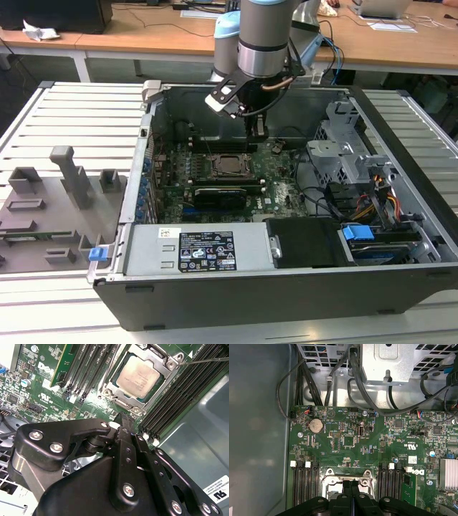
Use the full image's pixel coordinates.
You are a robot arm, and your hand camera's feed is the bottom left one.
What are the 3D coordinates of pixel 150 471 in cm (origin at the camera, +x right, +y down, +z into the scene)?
(2.2, 2.6, 8.5)

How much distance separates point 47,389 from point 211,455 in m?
0.212

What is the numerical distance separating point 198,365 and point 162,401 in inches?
2.29

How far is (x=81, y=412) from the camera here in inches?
8.15

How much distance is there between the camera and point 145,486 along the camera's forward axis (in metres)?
0.079

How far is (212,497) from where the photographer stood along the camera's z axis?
12.8cm

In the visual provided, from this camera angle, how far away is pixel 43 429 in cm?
7.5

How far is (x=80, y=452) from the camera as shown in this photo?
10.3cm

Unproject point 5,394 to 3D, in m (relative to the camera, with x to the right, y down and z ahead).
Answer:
(-0.149, -0.049, 0.193)

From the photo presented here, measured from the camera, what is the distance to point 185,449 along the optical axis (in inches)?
7.14

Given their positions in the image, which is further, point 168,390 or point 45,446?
point 168,390

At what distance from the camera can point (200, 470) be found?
5.91 inches

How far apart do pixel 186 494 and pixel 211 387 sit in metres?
0.158

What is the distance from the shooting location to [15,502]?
19.4 centimetres

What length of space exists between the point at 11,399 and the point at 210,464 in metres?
0.259

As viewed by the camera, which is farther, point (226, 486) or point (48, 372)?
point (48, 372)

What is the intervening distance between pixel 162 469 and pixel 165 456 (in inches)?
1.16

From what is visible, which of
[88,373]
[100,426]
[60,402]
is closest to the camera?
[100,426]

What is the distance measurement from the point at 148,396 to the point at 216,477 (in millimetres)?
119

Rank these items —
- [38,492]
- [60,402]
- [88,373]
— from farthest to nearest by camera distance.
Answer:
[60,402], [88,373], [38,492]

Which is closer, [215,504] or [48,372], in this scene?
[215,504]

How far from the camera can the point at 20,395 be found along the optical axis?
0.193 metres

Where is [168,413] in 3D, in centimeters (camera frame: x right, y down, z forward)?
(7.8, -2.3, 20.3)
